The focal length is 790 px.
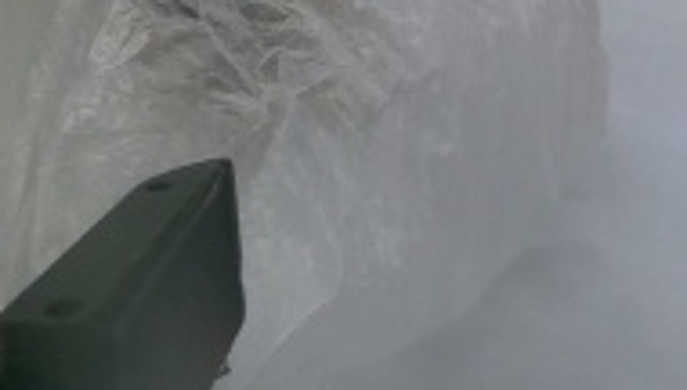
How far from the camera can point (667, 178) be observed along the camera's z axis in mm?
251

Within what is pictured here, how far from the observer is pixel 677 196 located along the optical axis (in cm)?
24.3

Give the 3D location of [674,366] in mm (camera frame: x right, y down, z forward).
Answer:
(85, 44, 195)

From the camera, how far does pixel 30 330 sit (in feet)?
0.228

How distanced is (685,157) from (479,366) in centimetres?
11.0

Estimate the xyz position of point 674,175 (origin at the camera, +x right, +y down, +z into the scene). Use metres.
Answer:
(0.111, -0.006, 0.252)

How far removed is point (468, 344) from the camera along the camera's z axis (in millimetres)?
217

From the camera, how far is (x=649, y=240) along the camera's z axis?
23.1 cm

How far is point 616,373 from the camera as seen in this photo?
19.7 centimetres

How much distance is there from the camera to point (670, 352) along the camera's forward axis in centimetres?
19.8

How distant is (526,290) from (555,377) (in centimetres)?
3.2

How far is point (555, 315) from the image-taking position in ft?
0.714
